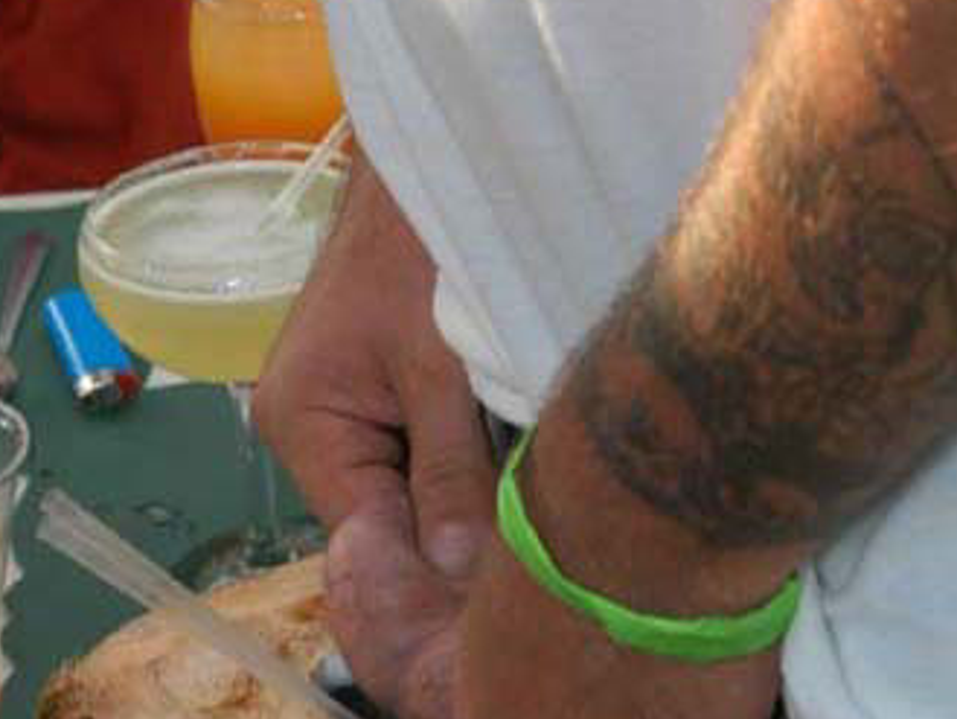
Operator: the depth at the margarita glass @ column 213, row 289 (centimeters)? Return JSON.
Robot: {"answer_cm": 120.7}
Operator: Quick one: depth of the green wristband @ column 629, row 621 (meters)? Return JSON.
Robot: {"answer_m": 0.856}
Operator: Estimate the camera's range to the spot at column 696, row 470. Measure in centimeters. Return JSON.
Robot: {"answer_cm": 82.2}
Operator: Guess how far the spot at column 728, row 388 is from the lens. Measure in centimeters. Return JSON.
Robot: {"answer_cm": 80.8}
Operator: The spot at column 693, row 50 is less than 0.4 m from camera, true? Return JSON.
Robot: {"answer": false}
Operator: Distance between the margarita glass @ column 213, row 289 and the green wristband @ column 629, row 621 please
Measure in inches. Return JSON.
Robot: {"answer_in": 15.0}
